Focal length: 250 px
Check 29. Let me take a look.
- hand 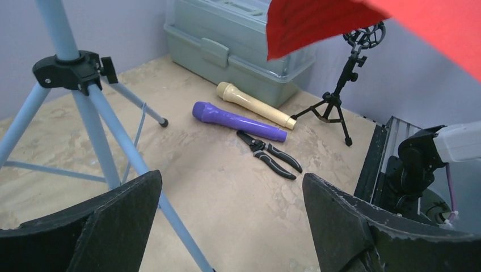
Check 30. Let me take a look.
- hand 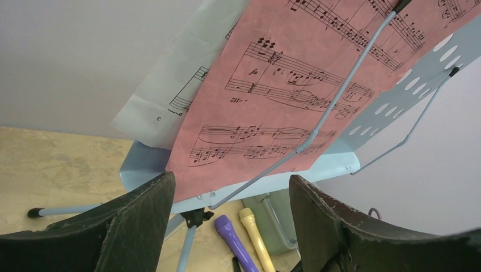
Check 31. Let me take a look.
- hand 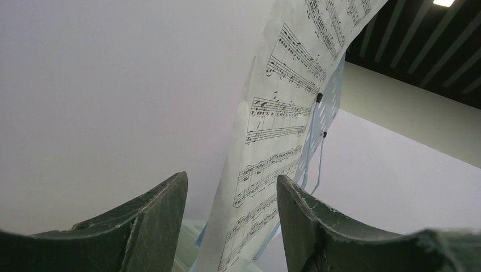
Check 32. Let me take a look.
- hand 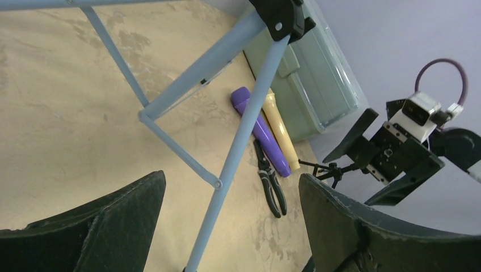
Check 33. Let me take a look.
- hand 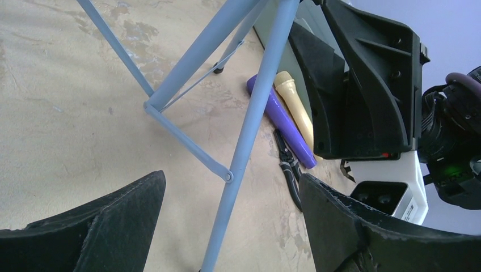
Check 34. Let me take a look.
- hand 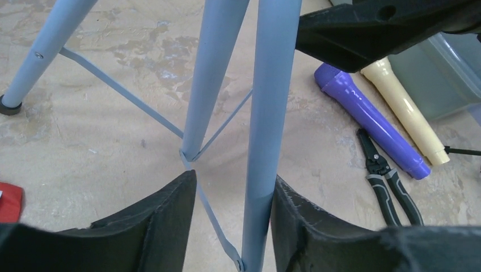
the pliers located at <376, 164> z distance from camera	370 mm
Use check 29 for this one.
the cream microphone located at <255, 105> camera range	644 mm
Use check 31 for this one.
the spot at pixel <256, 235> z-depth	224 mm
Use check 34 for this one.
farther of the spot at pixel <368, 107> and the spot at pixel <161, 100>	the spot at pixel <368, 107>
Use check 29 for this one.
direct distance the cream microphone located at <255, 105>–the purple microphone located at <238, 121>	87 mm
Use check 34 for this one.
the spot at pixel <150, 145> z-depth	291 mm
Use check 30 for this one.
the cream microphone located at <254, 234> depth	785 mm
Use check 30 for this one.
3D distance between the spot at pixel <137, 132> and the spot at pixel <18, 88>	544 mm
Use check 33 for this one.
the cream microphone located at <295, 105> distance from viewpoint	585 mm
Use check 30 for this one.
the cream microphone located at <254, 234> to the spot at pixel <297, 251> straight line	237 mm
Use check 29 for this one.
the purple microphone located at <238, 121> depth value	585 mm
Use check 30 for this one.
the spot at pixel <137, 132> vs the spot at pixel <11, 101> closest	the spot at pixel <137, 132>
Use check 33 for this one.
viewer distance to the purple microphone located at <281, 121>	519 mm
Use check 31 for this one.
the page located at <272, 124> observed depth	181 mm
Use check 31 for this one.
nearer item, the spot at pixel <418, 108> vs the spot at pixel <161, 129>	the spot at pixel <161, 129>
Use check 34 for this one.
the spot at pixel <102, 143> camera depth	277 mm
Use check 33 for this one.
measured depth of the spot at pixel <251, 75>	567 mm
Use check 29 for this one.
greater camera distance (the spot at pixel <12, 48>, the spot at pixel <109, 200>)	the spot at pixel <12, 48>
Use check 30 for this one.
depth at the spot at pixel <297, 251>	913 mm
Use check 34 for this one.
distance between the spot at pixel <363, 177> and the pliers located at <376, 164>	32 mm
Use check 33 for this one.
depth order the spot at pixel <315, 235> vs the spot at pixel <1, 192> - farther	the spot at pixel <1, 192>
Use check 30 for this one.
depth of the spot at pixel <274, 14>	114 mm
